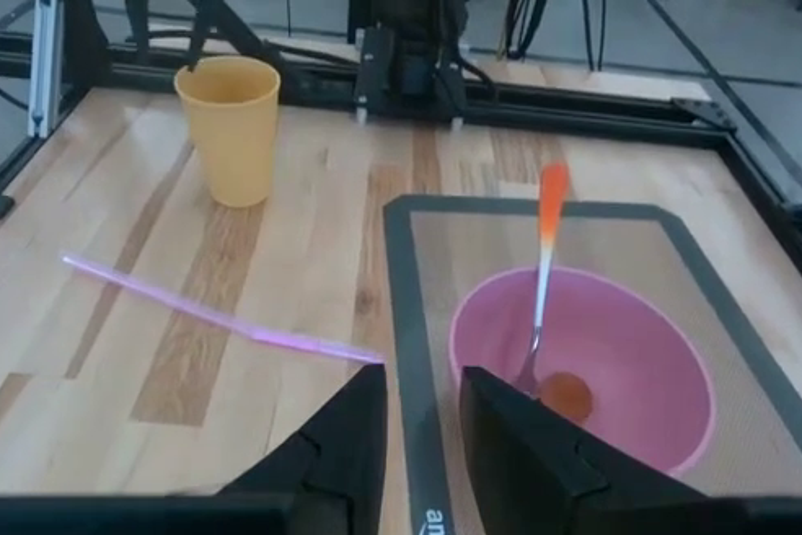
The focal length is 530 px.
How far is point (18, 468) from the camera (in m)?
0.302
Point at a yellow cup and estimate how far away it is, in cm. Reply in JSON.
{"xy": [230, 87], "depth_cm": 44.3}
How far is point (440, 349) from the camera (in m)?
0.387
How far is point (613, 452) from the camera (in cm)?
6.9
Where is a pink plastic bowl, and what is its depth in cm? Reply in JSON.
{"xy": [613, 341], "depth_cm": 35.1}
